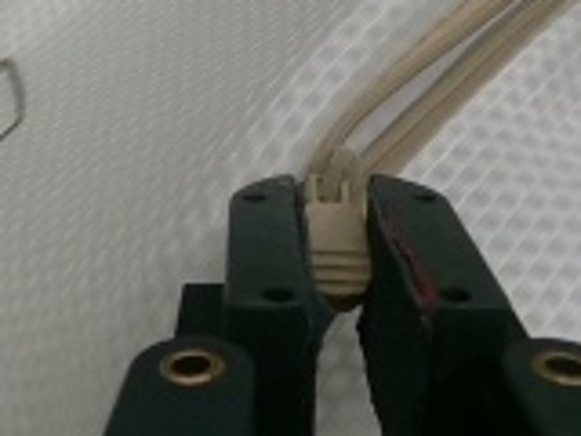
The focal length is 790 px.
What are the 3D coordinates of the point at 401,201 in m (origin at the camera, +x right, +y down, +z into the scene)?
(0.014, -0.002, 0.098)

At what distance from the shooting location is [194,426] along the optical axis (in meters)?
0.06

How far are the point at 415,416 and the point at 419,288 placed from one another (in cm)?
1.2

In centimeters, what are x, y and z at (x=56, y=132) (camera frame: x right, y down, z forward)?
(-5.6, -2.0, 18.6)

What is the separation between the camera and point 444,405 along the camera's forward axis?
0.08m

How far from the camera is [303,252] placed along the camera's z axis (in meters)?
0.09

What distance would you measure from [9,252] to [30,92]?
52mm

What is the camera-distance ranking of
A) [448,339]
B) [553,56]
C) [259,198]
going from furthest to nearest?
[553,56] → [259,198] → [448,339]

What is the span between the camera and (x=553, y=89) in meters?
0.13

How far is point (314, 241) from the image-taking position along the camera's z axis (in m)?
0.10

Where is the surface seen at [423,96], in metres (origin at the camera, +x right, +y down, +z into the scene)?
(0.020, -0.019, 0.121)

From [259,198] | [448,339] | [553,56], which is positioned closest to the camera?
[448,339]

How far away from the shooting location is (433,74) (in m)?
0.12

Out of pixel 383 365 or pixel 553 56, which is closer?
pixel 383 365

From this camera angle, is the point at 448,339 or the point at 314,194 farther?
the point at 314,194

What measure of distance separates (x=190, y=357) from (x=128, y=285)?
0.07m

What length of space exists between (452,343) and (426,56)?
0.189ft

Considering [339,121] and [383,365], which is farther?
[339,121]

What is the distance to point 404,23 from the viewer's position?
0.12 metres

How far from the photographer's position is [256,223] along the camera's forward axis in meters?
0.09

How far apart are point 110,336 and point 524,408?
8.5 cm

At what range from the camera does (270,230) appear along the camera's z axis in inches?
3.65
